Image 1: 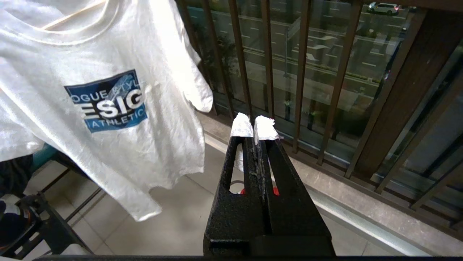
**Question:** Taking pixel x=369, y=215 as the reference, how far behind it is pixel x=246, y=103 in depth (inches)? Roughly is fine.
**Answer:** 9

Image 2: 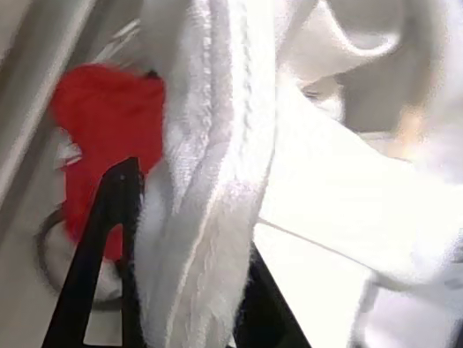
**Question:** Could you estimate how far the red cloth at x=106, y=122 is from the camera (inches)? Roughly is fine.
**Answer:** 22

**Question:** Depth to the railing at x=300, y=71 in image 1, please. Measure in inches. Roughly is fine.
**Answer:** 32

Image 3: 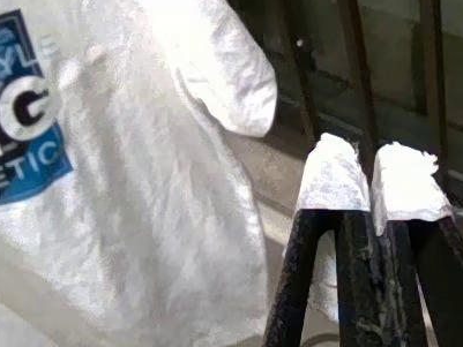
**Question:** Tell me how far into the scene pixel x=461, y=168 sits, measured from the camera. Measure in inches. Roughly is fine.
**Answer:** 44

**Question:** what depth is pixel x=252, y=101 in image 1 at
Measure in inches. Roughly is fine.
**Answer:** 44

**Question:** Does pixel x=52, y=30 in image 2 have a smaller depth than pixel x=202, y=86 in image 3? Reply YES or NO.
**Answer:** NO

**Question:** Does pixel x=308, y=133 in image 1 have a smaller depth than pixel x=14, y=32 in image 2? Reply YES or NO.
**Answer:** NO

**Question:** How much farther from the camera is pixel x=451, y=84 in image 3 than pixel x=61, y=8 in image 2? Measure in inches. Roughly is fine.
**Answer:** 7

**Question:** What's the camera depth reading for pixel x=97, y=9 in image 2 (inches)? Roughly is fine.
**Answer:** 36

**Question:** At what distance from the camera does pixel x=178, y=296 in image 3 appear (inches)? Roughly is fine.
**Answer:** 29

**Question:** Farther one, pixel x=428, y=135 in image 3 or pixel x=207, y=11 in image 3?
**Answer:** pixel x=428, y=135 in image 3

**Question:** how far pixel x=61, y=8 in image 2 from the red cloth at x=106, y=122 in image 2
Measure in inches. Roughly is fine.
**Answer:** 13

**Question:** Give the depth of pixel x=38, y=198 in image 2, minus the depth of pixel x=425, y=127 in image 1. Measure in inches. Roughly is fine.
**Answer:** 10

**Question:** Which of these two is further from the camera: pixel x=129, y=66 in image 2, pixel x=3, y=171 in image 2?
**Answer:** pixel x=3, y=171 in image 2

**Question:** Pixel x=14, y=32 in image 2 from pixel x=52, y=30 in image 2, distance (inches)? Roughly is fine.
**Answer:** 4

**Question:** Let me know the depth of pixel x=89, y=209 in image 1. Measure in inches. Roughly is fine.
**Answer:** 58

